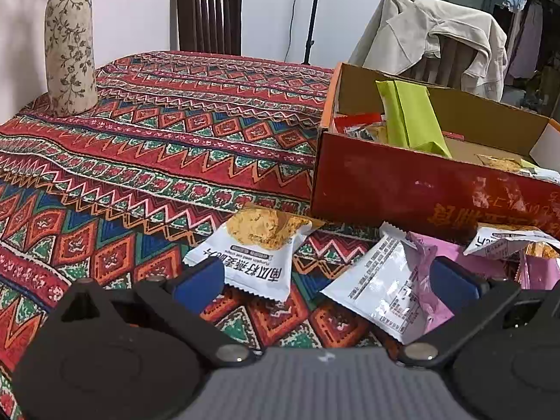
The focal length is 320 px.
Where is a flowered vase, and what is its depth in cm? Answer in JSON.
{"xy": [69, 43], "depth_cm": 27.6}
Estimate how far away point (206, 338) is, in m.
0.063
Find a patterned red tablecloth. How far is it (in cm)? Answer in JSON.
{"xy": [158, 134], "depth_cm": 31.2}
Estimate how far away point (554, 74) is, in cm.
314.5
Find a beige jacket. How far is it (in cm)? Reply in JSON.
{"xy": [434, 30], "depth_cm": 104.9}
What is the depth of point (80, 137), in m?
0.284
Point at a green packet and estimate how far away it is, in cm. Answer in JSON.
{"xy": [410, 116], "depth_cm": 25.1}
